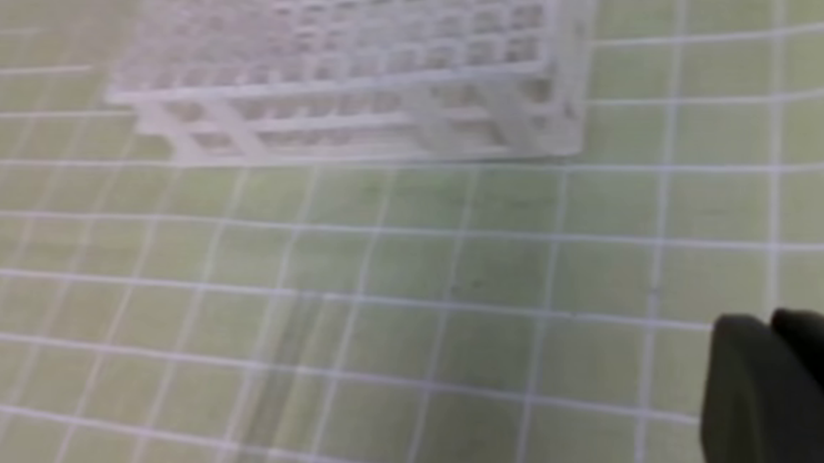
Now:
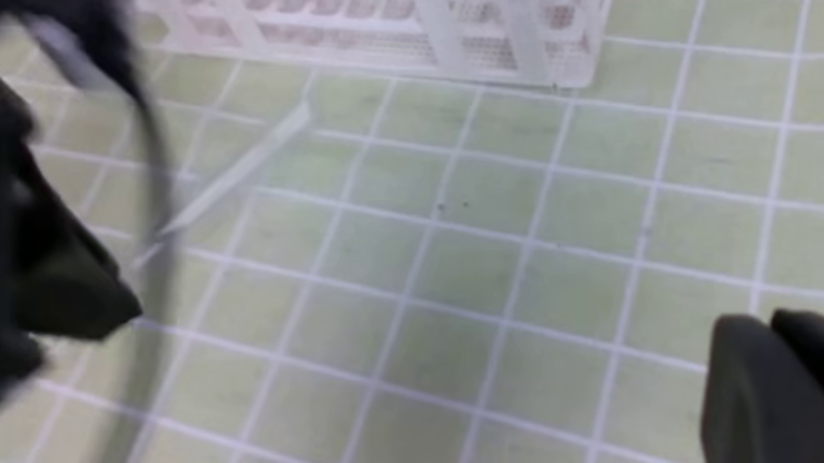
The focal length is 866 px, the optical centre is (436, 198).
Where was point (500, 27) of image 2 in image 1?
[484, 108]
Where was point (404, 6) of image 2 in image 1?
[391, 99]
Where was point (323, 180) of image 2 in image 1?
[336, 276]
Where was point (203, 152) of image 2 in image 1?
[219, 262]
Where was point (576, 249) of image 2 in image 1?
[588, 315]
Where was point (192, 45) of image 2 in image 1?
[197, 158]
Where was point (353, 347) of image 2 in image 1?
[385, 441]
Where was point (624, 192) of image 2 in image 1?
[628, 253]
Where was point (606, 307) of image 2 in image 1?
[625, 371]
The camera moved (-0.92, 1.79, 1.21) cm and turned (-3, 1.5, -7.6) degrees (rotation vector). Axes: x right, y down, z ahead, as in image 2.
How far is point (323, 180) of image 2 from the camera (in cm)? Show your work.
Match in image 1: (336, 276)
Lens distortion: small
Corrected for the turn = (336, 276) rotated by (3, -1.5, 7.6) degrees = (307, 215)
Shift in y = 215 - 180 = 35 px
Pixels from centre = 215 - 198 = 17 px
Depth = (focal length * move down - pixels from centre * move ahead) / shift = (866 * 1.79 - 17 * 1.21) / 35 = (1550.14 - 20.57) / 35 = 1529.57 / 35 = 43.7 cm
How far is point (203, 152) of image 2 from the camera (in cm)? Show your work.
Match in image 1: (219, 262)
Lens distortion: small
Corrected for the turn = (219, 262) rotated by (3, -1.5, 7.6) degrees = (192, 186)
Shift in y = 186 - 152 = 34 px
Pixels from centre = 186 - 198 = -12 px
Depth = (focal length * move down - pixels from centre * move ahead) / shift = (866 * 1.79 - (-12) * 1.21) / 34 = (1550.14 - (-14.52)) / 34 = 1564.66 / 34 = 46.0 cm
